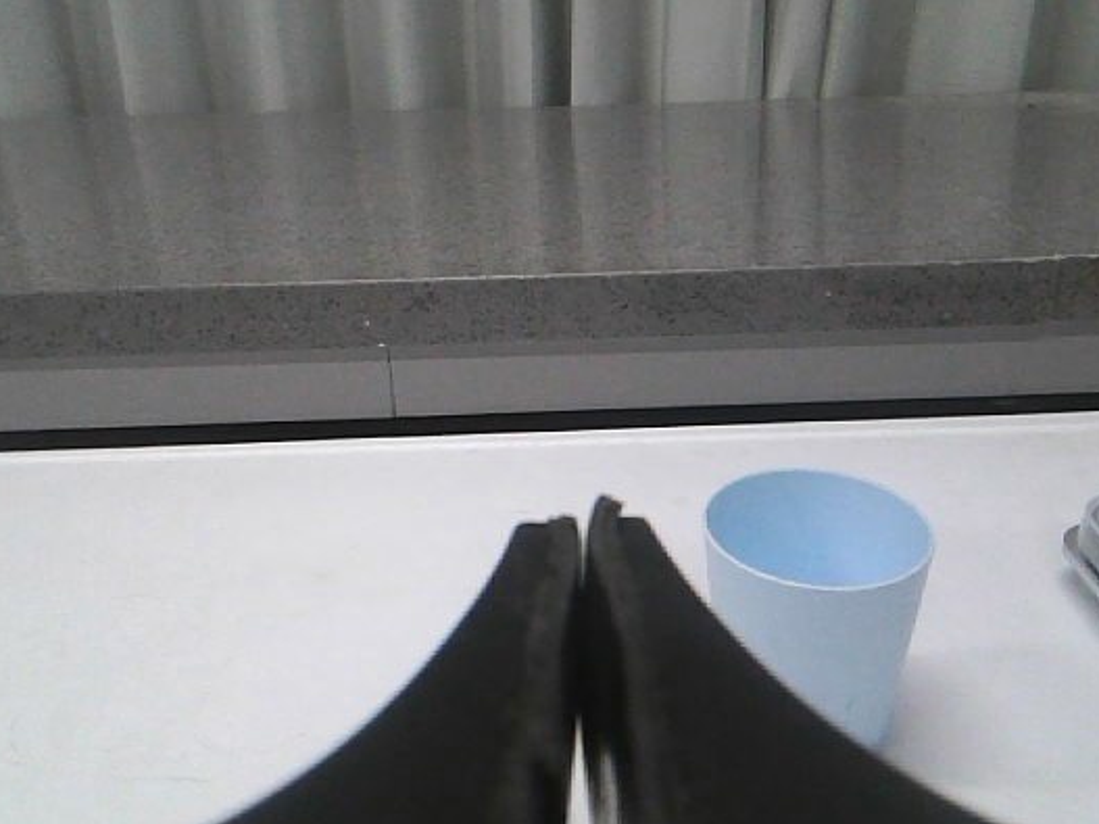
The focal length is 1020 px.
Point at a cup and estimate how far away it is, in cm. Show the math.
Pixel: (820, 595)
Edges: (708, 573), (915, 625)
Apparent span = √((915 − 708)² + (625 − 573)²) = 213 px
Actual span ≈ 6.8 cm
Depth = focal length × actual span / apparent span = 1020 × 6.8 / 213 = 32.6 cm
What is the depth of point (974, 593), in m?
0.442
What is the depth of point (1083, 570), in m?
0.424
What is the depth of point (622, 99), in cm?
117.2
